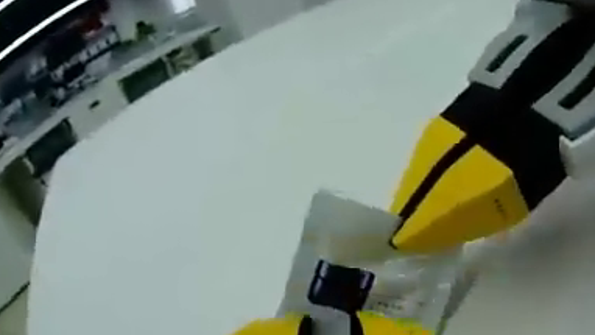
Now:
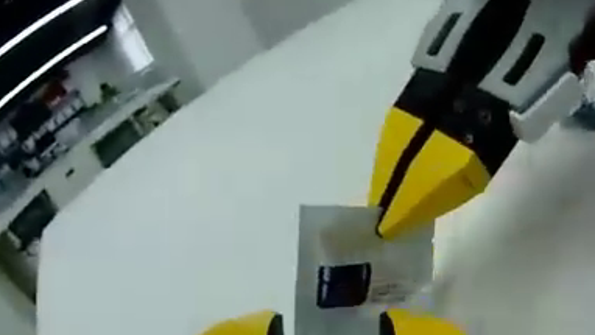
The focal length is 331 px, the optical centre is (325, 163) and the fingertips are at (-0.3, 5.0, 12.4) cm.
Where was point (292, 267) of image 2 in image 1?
[292, 254]
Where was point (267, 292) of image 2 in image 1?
[267, 279]
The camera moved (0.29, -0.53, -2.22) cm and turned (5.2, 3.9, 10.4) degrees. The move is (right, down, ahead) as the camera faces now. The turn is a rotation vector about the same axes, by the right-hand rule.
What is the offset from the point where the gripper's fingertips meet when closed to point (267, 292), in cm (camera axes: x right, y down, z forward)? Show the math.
Same point in image 1: (267, 279)
Lens distortion: too large to triangulate
Depth ~ 19.3 cm
Right of the camera ~ -3.6 cm
Down from the camera ~ 8.0 cm
Offset = (right, down, depth) - fingertips = (-3.6, 8.0, 19.3) - (-0.3, 5.0, 12.4) = (-3.3, 3.0, 6.9) cm
Between the fingers? no
